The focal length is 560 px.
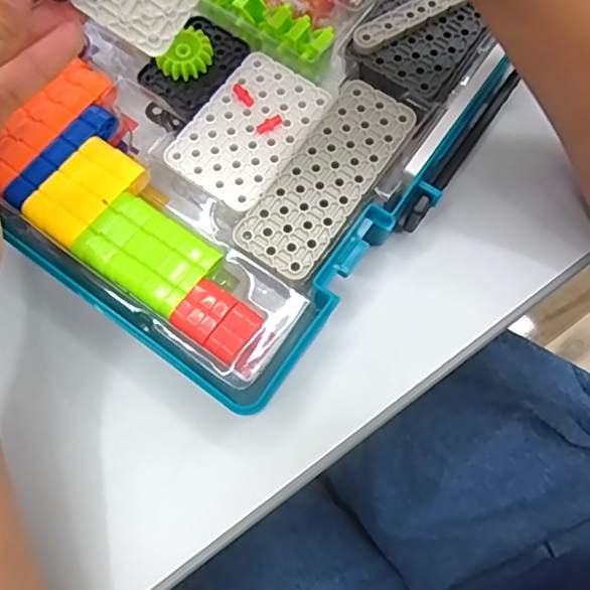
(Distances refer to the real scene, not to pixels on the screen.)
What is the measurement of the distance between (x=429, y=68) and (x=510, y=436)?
245mm

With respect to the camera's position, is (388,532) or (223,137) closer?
(223,137)

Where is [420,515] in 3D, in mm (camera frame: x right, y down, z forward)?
(87, 154, 389)

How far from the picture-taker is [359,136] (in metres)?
0.259

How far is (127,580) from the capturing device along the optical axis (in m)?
0.242

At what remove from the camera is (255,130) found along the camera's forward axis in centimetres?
26.5

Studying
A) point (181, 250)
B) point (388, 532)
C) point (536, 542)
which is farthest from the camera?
point (388, 532)

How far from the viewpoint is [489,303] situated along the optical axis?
0.275 m

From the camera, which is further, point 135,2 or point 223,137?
point 223,137

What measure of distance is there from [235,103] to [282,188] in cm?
5.3

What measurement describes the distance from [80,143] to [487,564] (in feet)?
1.126

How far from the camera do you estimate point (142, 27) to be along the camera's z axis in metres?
0.219

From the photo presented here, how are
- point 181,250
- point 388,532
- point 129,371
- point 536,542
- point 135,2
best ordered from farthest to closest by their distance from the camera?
point 388,532 → point 536,542 → point 129,371 → point 181,250 → point 135,2

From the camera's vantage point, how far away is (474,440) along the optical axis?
1.248 ft

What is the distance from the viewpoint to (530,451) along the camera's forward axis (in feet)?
1.222

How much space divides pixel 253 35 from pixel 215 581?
1.059 feet

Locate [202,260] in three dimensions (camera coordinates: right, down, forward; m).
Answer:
(-0.040, -0.015, 0.243)

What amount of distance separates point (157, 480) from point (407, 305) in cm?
14.4

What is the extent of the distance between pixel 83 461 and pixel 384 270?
0.170 metres

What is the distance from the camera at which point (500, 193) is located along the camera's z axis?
29.4 centimetres

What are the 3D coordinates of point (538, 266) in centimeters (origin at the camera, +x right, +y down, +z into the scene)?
(12.3, -1.5, 28.3)

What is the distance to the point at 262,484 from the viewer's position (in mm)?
255
